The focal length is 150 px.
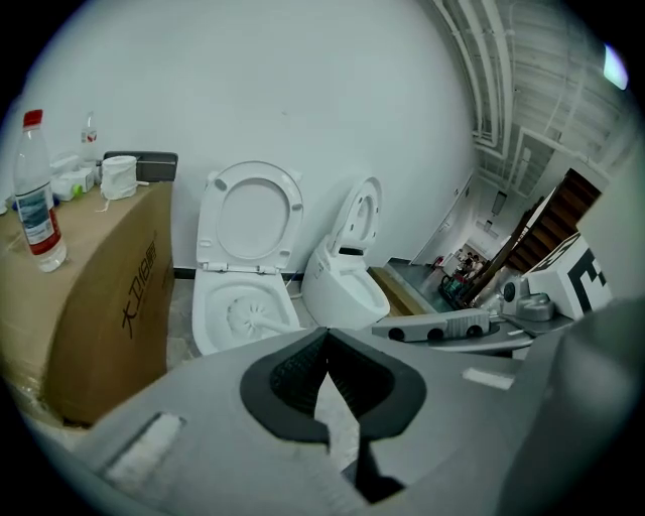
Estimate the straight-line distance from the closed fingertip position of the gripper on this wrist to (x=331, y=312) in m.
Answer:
0.874

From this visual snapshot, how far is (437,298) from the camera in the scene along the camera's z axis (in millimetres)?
2134

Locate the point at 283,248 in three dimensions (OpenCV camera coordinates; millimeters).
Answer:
(-162, -31, 601)

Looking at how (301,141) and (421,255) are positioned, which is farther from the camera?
(421,255)

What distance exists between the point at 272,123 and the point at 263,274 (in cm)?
68.1

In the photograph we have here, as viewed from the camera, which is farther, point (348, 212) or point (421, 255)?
point (421, 255)

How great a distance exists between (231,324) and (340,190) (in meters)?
0.942

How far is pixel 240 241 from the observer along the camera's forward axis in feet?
1.668

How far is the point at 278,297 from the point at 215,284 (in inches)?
9.73

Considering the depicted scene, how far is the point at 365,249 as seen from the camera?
1129mm

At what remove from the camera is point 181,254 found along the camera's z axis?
0.675 m

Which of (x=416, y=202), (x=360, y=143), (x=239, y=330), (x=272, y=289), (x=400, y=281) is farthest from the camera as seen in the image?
(x=400, y=281)

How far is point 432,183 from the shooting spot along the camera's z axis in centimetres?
142.1

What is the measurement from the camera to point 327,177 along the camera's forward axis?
33.25 inches

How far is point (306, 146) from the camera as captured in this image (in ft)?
2.210

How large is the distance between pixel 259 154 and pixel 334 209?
1.900ft

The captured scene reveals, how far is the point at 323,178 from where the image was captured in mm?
837

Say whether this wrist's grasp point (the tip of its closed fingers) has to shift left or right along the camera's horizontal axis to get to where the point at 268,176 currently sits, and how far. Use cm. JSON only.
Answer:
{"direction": "left", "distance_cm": 18.3}

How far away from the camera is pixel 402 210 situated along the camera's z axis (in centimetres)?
143.6

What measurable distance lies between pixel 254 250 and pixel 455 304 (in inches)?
127.83

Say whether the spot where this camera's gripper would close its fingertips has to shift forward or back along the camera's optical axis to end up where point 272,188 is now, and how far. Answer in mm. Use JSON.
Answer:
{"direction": "forward", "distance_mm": 360}

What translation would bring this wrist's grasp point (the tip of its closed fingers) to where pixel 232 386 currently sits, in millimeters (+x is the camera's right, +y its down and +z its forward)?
(-42, -5, -69)

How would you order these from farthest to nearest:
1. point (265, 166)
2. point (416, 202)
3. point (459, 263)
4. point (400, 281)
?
1. point (459, 263)
2. point (400, 281)
3. point (416, 202)
4. point (265, 166)

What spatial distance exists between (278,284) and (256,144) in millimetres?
639

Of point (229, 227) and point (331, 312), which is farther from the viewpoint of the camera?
point (331, 312)

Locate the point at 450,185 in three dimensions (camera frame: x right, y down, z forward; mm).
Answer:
(1791, -991, 1665)

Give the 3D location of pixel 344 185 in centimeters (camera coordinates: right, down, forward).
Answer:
(13.2, -45.9, 93.8)
